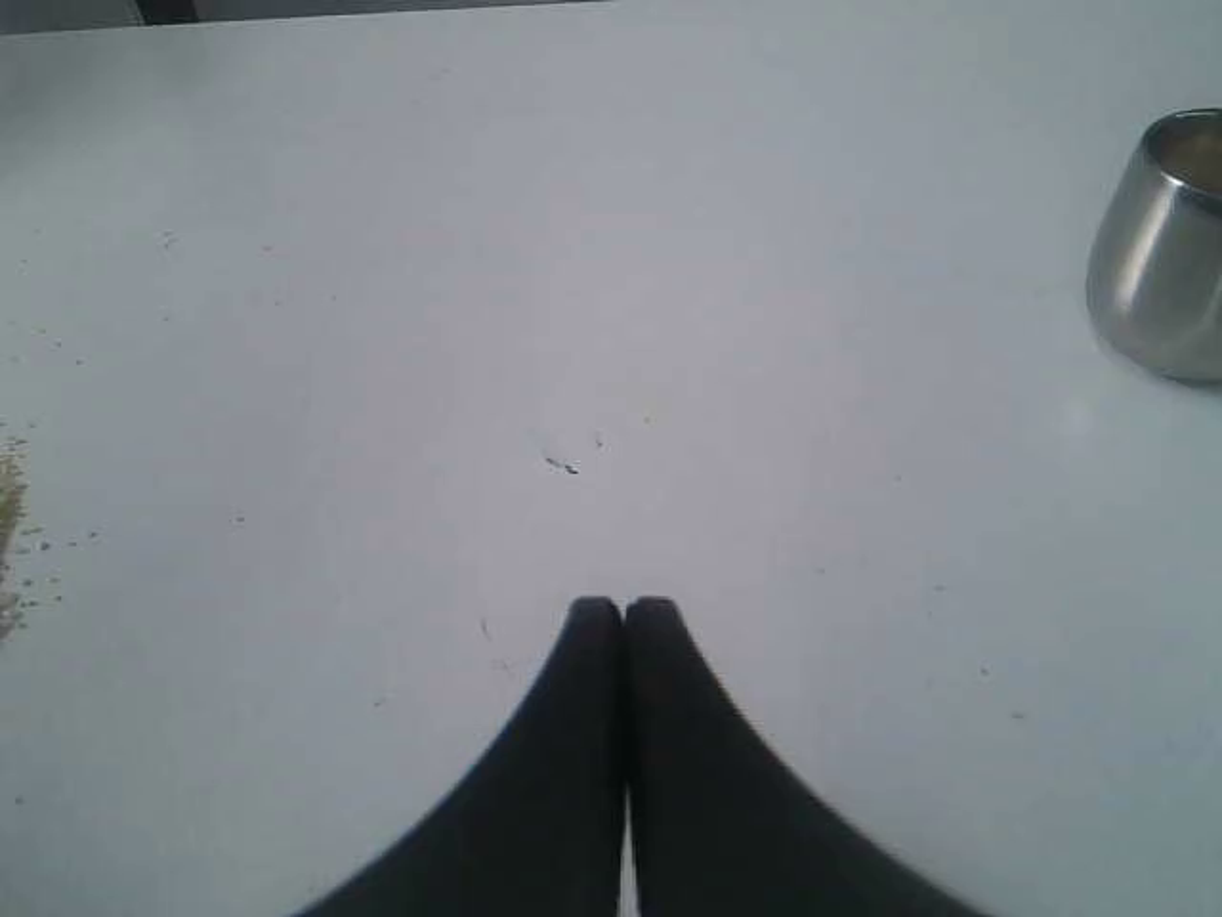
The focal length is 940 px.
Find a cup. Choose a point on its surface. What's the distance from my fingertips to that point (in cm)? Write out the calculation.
Where the fingertips would meet: pixel (621, 667), depth ≈ 12.0 cm
Cup: pixel (1161, 249), depth ≈ 30.7 cm
Forward = object depth - fingertip depth = 30.7 - 12.0 = 18.7 cm
Right of the fingertips ≈ 17.7 cm
Down from the fingertips ≈ -8.6 cm
Total distance = √(forward² + right² + down²) = √(18.7² + 17.7² + (-8.6)²) = 27.1 cm
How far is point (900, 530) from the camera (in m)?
0.30
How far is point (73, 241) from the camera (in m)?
0.46
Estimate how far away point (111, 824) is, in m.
0.25
